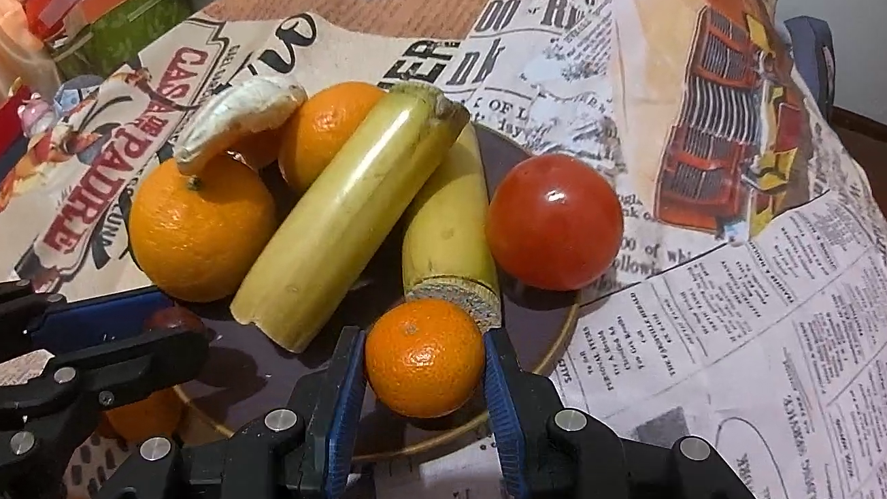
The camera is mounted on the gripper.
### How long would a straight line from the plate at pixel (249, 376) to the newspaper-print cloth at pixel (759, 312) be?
213 millimeters.

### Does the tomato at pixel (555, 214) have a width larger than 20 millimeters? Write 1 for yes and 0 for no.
1

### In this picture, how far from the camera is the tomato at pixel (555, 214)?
130 millimeters.

